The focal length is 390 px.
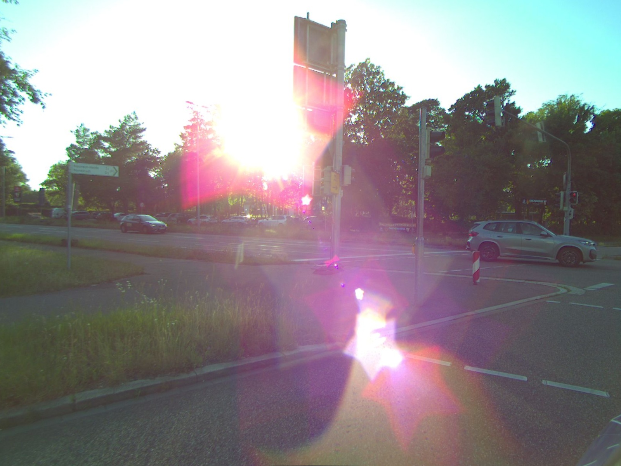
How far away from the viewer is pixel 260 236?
2676 cm

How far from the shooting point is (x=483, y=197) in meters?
38.5

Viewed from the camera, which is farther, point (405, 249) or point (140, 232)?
point (140, 232)

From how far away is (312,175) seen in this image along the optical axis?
1195 cm

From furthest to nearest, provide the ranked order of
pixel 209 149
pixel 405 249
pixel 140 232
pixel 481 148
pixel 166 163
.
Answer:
pixel 166 163 > pixel 209 149 > pixel 481 148 > pixel 140 232 > pixel 405 249

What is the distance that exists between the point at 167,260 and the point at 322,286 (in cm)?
672

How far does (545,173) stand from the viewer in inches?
1608

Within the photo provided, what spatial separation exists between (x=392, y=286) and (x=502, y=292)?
2.31 metres

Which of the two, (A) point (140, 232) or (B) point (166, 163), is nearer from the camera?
(A) point (140, 232)

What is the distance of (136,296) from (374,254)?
11201 mm

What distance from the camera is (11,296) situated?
6.56 meters

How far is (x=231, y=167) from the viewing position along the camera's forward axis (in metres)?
62.7

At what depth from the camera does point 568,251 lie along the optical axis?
13.8 meters

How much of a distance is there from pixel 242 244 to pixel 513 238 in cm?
1328

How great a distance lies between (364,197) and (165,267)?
31233 mm

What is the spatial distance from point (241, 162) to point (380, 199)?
3090 cm

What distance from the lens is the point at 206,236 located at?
26725 millimetres

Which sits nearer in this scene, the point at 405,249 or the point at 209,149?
the point at 405,249

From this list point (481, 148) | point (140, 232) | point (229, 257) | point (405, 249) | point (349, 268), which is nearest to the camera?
point (349, 268)

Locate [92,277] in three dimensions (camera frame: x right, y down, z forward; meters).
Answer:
(-4.74, 0.92, 8.43)

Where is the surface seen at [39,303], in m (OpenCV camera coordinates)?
(-4.25, 1.07, 6.09)

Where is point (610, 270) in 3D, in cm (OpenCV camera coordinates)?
(950, 115, 1212)

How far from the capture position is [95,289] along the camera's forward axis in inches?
283
